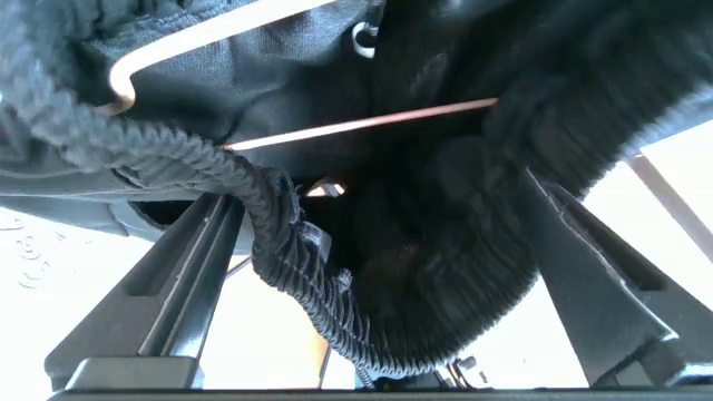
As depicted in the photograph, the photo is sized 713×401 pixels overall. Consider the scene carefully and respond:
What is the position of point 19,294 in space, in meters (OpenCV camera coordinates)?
(-0.353, 0.099, 0.384)

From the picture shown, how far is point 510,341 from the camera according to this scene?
39.20 inches

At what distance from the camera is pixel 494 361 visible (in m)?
0.946

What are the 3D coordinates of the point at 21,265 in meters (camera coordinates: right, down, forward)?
(-0.351, 0.068, 0.384)

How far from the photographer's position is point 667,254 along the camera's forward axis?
4.251 ft

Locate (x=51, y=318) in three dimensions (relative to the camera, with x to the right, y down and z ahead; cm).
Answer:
(-36.2, 14.0, 43.5)

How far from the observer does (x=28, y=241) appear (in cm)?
39.9

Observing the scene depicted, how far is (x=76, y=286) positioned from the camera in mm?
460

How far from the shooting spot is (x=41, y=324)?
1.391ft

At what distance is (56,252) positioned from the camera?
43.5cm

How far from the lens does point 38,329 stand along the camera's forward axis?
1.388ft

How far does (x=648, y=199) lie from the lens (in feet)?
4.401
